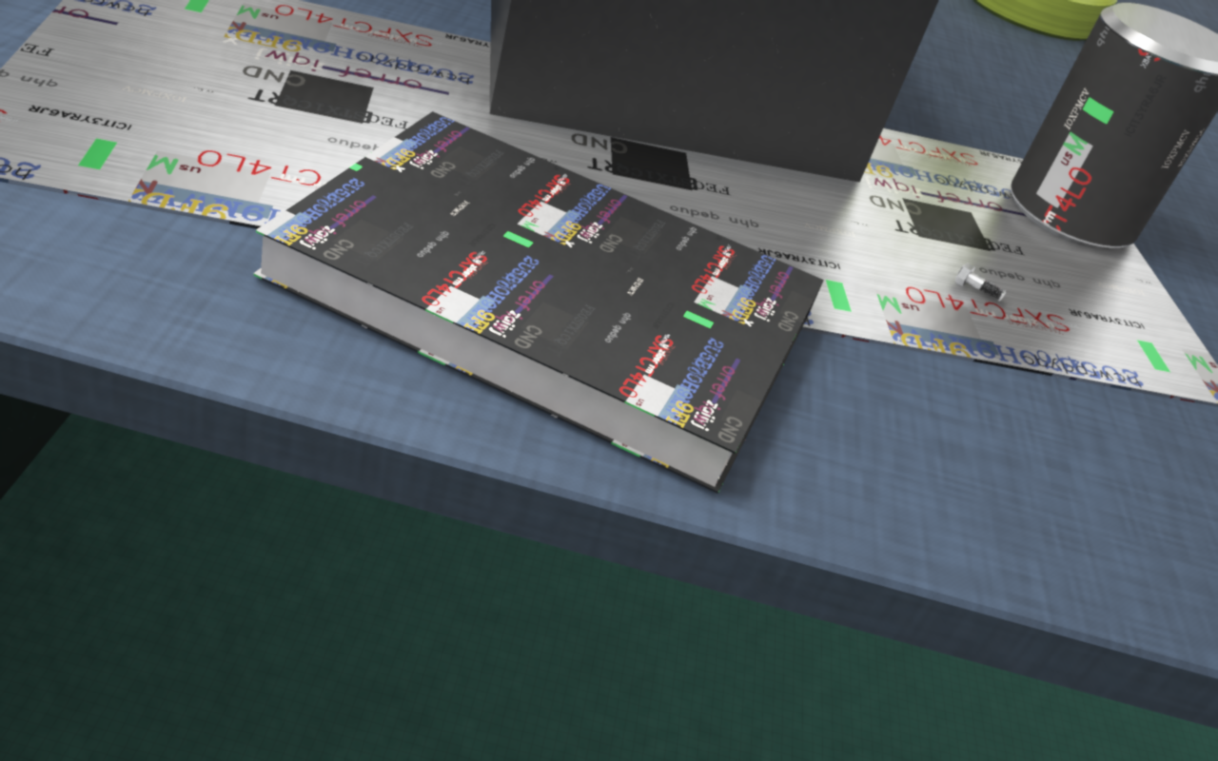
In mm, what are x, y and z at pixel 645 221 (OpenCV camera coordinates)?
(16, -68, 484)

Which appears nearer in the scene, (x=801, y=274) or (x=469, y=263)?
(x=469, y=263)

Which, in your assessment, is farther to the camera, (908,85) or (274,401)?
(908,85)

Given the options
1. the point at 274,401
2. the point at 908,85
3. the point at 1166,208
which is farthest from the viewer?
the point at 908,85

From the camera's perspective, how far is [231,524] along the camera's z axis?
51.73 inches

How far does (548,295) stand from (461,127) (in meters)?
0.123

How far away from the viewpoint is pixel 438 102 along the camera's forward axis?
1.850 ft

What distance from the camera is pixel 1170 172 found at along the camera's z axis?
58.8cm

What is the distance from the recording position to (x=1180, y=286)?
2.000ft

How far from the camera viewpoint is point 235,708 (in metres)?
1.140

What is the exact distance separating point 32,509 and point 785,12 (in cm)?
107.0

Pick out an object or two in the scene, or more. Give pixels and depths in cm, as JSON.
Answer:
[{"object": "bolt", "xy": [978, 282], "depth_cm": 54.3}, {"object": "can", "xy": [1120, 126], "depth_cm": 57.1}]

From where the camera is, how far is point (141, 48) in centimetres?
53.4

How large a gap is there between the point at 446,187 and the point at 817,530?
0.668ft

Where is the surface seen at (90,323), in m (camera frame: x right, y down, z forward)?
(-0.176, -0.019, 0.388)

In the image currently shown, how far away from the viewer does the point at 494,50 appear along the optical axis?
0.593m

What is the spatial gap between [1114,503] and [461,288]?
0.880ft

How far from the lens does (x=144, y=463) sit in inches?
53.21
